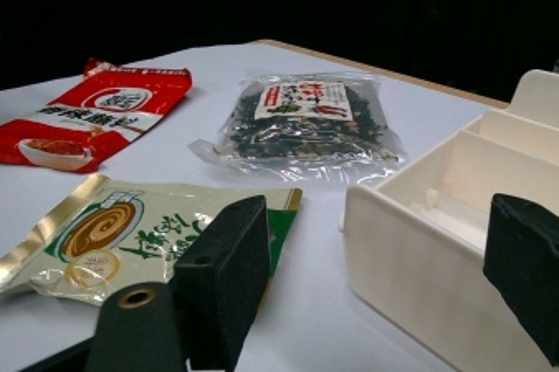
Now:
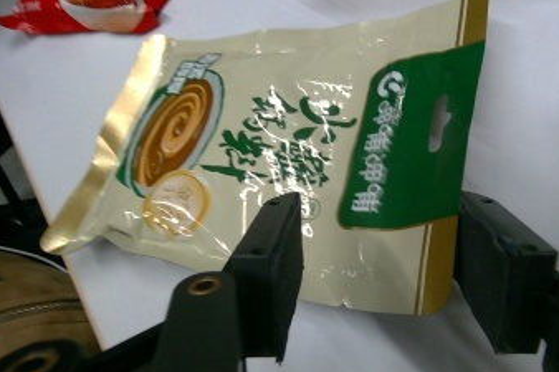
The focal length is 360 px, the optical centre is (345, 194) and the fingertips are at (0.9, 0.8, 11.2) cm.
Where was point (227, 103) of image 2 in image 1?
[144, 216]
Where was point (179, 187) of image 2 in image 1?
[99, 258]
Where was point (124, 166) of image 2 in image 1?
[54, 244]
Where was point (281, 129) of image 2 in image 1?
[178, 234]
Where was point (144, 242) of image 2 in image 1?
[55, 293]
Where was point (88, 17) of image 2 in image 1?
[38, 157]
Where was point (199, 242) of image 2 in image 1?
[104, 291]
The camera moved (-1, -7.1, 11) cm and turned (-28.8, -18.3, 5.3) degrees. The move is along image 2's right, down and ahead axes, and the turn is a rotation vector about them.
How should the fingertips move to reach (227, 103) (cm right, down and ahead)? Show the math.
In image 1: (144, 216)
Lens distortion: small
With the camera's turn undone = (144, 216) rotated by (28.8, 18.3, -5.3) degrees = (261, 45)
Shift in y = 45 − 103 = -58 px
Pixels from centre = 45 − 194 = -149 px
Depth = (focal length × move down − pixels from centre × move ahead) ÷ shift = (360 × (-7.1) − (-149) × 11) ÷ (-58) = (-2556 − (-1639)) ÷ (-58) = -917 ÷ (-58) = 15.8 cm
Right of the camera = (x − centre x) × depth ÷ focal length = (227 − 345) × 15.8 ÷ 360 = -5.2 cm
Down from the camera = (y − centre y) × depth ÷ focal length = (103 − 194) × 15.8 ÷ 360 = -4.0 cm
From the fingertips = (right, down, depth) − fingertips = (-5.2, -4.0, 15.8) − (0.9, 0.8, 11.2) = (-6.1, -4.8, 4.6) cm
Would closing now pinch that exact spot? no
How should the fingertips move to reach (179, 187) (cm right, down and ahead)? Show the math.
In image 1: (99, 258)
Lens distortion: small
With the camera's turn undone = (99, 258) rotated by (28.8, 18.3, -5.3) degrees = (237, 90)
Shift in y = 90 − 187 = -97 px
Pixels from centre = 90 − 194 = -104 px
Depth = (focal length × move down − pixels from centre × move ahead) ÷ shift = (360 × (-7.1) − (-104) × 11) ÷ (-97) = (-2556 − (-1144)) ÷ (-97) = -1412 ÷ (-97) = 14.6 cm
Right of the camera = (x − centre x) × depth ÷ focal length = (179 − 345) × 14.6 ÷ 360 = -6.7 cm
Down from the camera = (y − centre y) × depth ÷ focal length = (187 − 194) × 14.6 ÷ 360 = -0.3 cm
From the fingertips = (right, down, depth) − fingertips = (-6.7, -0.3, 14.6) − (0.9, 0.8, 11.2) = (-7.6, -1.1, 3.4) cm
Would closing now pinch that exact spot? no
